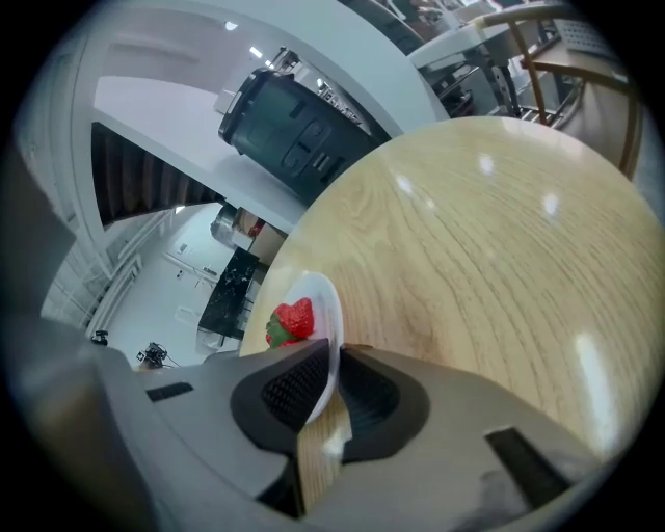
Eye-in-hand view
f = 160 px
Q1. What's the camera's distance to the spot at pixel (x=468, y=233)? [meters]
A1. It's 0.080 m away.

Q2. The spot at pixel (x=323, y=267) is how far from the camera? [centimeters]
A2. About 19.6 cm.

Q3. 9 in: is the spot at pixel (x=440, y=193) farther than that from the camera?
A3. Nope

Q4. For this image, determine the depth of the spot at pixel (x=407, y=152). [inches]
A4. It's about 6.7 in away.

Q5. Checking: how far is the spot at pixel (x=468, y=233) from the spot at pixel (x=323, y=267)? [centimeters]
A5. About 15.3 cm, straight-line.

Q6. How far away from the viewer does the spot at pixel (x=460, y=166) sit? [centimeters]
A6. Looks like 10.0 cm.

